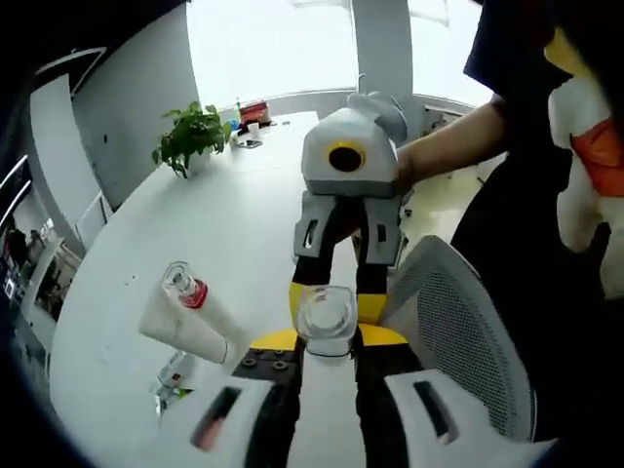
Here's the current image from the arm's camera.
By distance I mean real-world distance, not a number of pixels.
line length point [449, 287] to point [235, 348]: 33 centimeters
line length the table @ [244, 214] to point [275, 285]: 26 centimeters
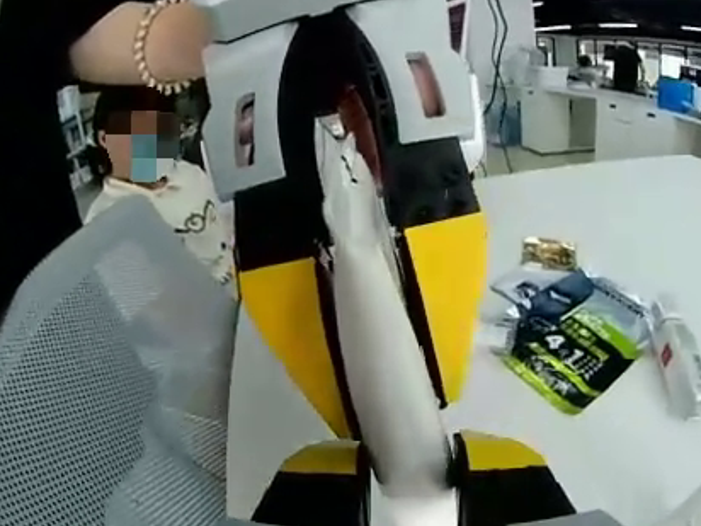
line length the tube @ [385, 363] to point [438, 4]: 12 centimeters
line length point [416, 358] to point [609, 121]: 309 centimeters
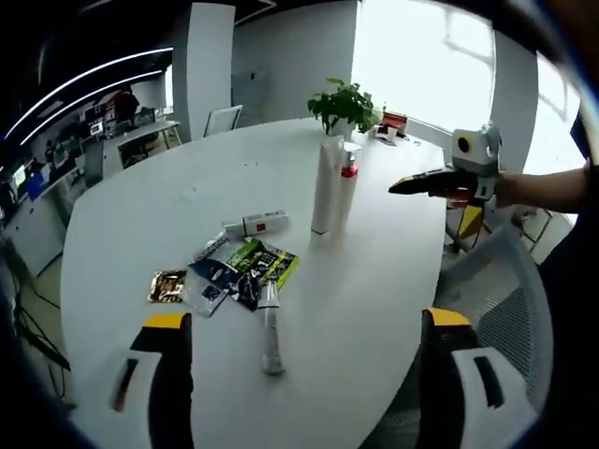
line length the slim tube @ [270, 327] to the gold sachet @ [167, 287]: 19 centimeters
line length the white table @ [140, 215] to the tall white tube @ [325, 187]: 47 centimeters
